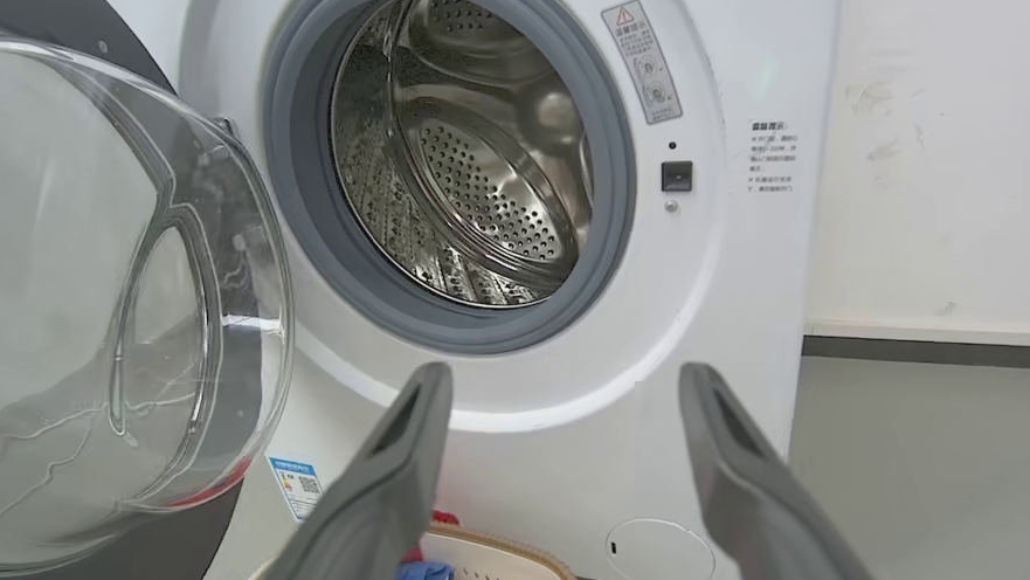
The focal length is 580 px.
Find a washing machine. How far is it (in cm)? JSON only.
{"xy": [561, 483], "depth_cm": 59.7}
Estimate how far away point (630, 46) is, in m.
0.397
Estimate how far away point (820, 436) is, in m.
0.888
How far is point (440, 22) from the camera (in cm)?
76.3
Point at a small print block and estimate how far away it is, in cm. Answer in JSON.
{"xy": [772, 158], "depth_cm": 38.6}
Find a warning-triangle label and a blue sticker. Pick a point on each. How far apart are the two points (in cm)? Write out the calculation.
Warning-triangle label: at (643, 62), depth ≈ 39.9 cm
Blue sticker: at (295, 485), depth ≈ 74.5 cm
Offset in the image plane ≈ 54.8 cm
Depth offset = 74.5 − 39.9 = 34.6 cm
Total distance = √(offset in the image plane² + depth offset²) = √(54.8² + 34.6²) = 64.8 cm
